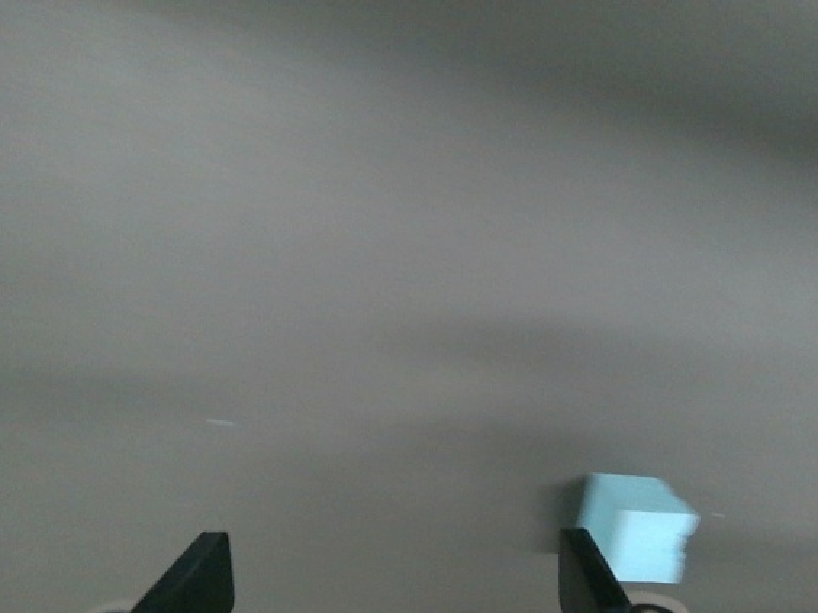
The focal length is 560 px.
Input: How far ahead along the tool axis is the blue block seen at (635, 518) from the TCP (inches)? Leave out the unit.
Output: 9.9
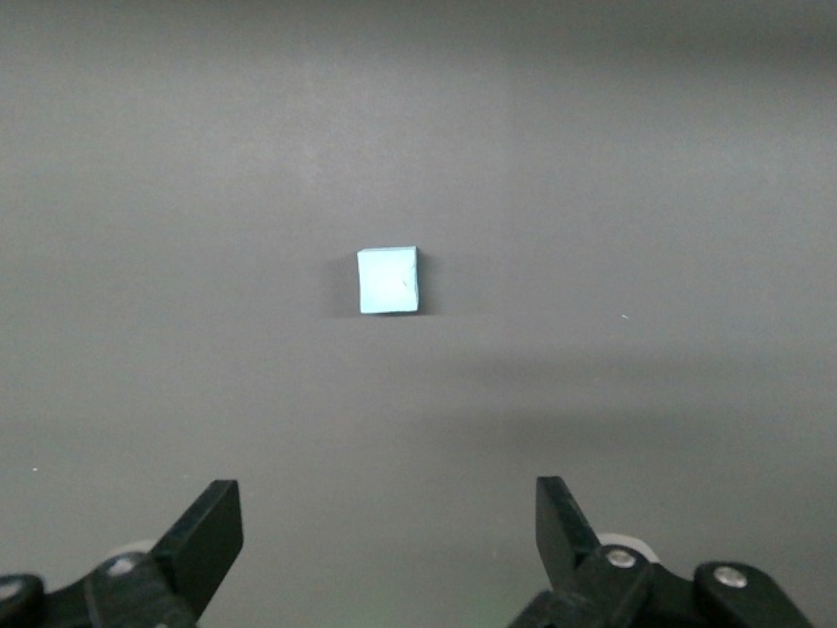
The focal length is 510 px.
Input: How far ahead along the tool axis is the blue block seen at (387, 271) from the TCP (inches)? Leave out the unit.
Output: 13.9
